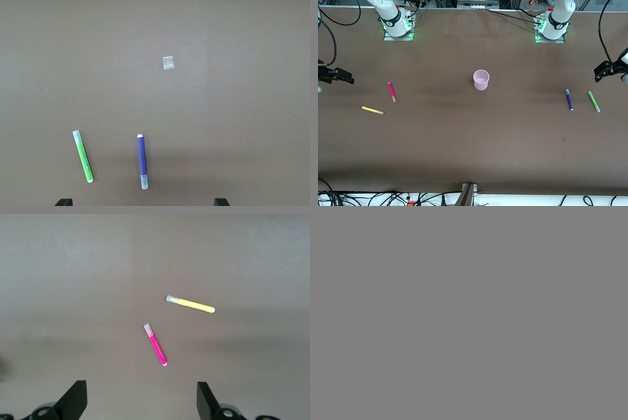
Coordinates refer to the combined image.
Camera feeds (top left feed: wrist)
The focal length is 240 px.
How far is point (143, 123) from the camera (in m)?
0.567
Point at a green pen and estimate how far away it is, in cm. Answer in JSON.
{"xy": [83, 157], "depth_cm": 57.4}
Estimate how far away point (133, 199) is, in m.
0.579
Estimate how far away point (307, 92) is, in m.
0.534
